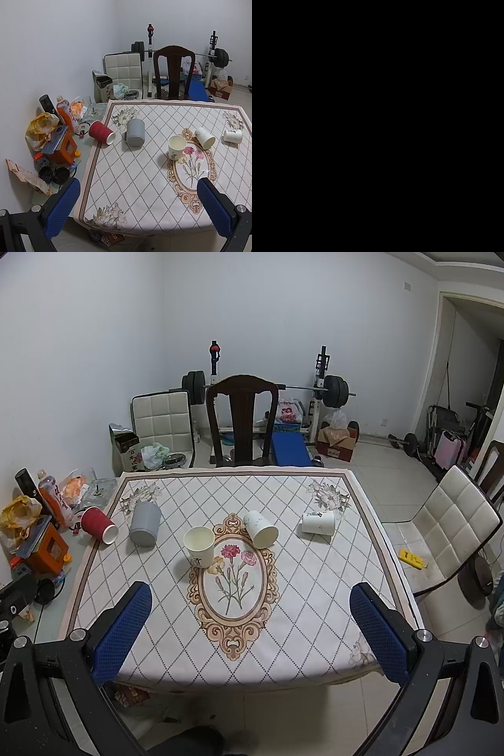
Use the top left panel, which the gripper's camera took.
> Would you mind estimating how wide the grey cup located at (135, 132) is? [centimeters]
approx. 8.1 centimeters
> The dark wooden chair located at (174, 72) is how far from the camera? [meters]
approx. 1.263 meters
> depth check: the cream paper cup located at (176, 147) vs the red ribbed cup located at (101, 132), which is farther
the red ribbed cup
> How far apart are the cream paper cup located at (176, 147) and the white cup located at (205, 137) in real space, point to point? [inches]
approx. 6.2 inches
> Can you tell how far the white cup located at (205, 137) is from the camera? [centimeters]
approx. 55.9 centimeters
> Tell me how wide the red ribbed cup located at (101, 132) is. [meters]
approx. 0.076 meters
